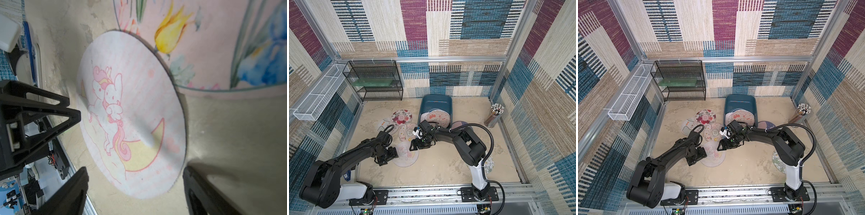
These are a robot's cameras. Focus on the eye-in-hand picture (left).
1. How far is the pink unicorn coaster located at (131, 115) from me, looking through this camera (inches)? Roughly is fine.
5 inches.
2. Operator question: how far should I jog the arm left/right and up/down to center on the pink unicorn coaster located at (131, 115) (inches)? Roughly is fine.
Left 0 inches, up 1 inch.
